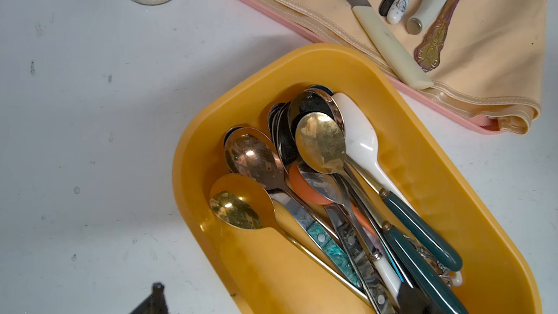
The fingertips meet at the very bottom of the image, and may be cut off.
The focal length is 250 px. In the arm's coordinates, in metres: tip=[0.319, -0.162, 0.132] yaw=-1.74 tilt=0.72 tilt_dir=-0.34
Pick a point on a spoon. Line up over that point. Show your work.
Spoon: pixel (319, 135)
Spot straight below the gripper: (262, 257)
Gap right in the picture ≈ 0.042 m
Gap up in the picture ≈ 0.088 m
Picture right, in the arm's axes = (cos(yaw), sin(yaw)) = (cos(-1.74), sin(-1.74)) = (-0.168, -0.986)
Picture up, in the arm's axes = (-sin(yaw), cos(yaw)) = (0.986, -0.168)
Move = gap right * picture right + gap up * picture up = 0.042 * (-0.168, -0.986) + 0.088 * (0.986, -0.168) = (0.080, -0.056) m
Target = tip + move = (0.319, -0.162) + (0.080, -0.056) = (0.399, -0.218) m
Length of the move = sqrt(0.080^2 + (-0.056)^2) = 0.098 m
Lined up before moving (within 0.02 m)? 0.098 >= 0.02, so no
